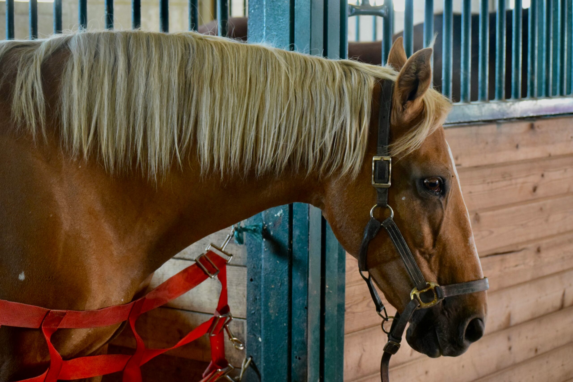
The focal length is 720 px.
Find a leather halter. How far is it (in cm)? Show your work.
Pixel: (399, 245)
Endpoints: (383, 82), (388, 381)
Size in pixels = sqrt((388 - 383)**2 + (381 - 82)**2) = 299 px
Actual size ~ 63.0 cm
Depth = focal length * actual size / size in pixels = 720 * 63.0 / 299 = 151.7 cm
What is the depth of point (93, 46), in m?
1.435
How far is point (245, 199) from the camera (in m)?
1.526
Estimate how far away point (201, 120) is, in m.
1.439
